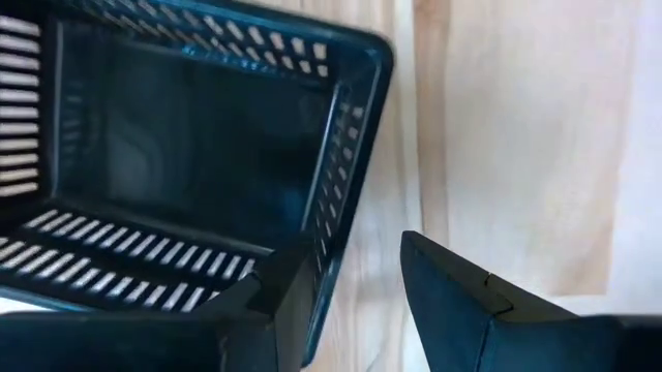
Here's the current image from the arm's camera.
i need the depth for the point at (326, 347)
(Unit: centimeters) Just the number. 18.5
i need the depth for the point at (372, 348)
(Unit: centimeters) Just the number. 18.4
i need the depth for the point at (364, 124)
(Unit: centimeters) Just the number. 10.1
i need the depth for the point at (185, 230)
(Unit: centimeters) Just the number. 16.8
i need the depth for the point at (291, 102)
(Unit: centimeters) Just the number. 15.0
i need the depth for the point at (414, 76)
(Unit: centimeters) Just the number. 14.7
